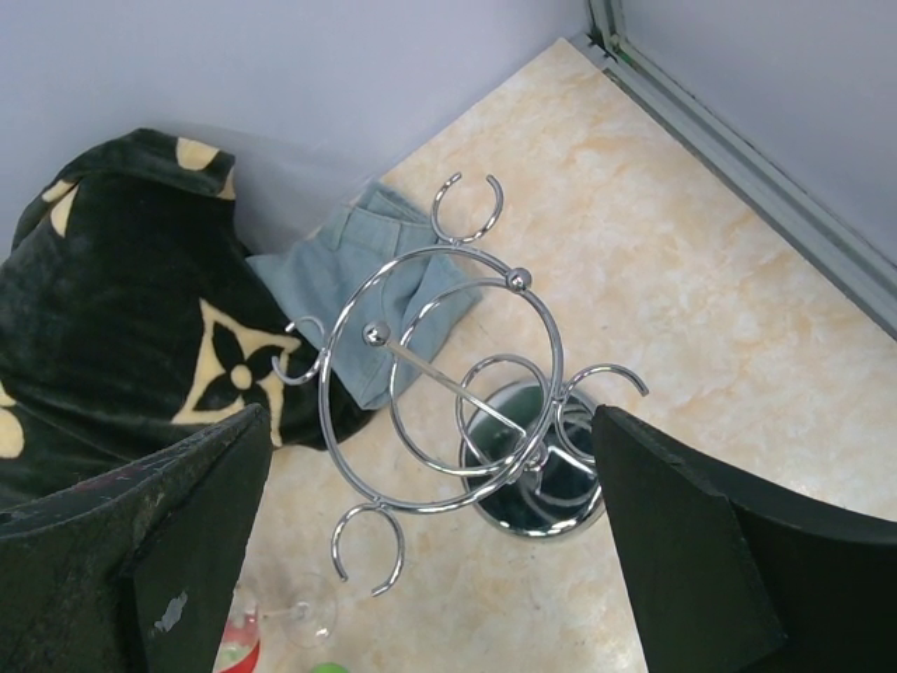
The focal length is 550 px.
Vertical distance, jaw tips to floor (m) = 0.370
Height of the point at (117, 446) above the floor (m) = 0.156
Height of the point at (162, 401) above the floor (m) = 0.154
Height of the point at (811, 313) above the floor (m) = 0.000
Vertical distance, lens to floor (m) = 0.502
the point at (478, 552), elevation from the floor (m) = 0.000
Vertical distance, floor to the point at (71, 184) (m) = 0.250
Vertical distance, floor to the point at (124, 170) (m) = 0.239
